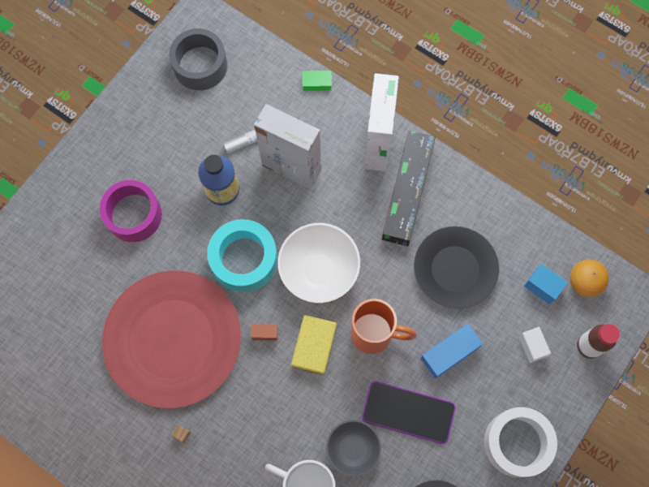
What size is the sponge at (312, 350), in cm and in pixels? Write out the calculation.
True size: about 8.7 cm
Endpoints: (307, 371), (320, 319)
Size in the image = sqrt((320 - 307)^2 + (371 - 319)^2) = 54 px
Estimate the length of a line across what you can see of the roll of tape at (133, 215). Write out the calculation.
True size: about 10.5 cm
Endpoints: (113, 185), (148, 237)
Size in the image = sqrt((148 - 113)^2 + (237 - 185)^2) = 63 px
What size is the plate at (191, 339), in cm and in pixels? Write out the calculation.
True size: about 22.8 cm
Endpoints: (102, 339), (240, 339)
Size in the image = 240 - 102 = 138 px
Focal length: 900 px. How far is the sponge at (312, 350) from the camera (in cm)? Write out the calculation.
Distance = focal length * true size / size in the image = 900 * 8.7 / 54 = 145.0 cm
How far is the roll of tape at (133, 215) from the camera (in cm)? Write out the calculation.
Distance = focal length * true size / size in the image = 900 * 10.5 / 63 = 150.0 cm
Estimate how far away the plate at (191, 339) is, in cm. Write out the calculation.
Distance = focal length * true size / size in the image = 900 * 22.8 / 138 = 148.7 cm
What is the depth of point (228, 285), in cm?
149.2
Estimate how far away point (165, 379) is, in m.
1.475
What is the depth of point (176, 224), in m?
1.553
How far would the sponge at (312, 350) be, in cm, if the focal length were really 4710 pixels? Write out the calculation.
Distance = focal length * true size / size in the image = 4710 * 8.7 / 54 = 758.8 cm
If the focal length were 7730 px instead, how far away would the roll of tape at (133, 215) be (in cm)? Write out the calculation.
Distance = focal length * true size / size in the image = 7730 * 10.5 / 63 = 1288.3 cm
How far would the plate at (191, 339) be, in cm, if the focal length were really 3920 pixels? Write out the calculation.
Distance = focal length * true size / size in the image = 3920 * 22.8 / 138 = 647.7 cm
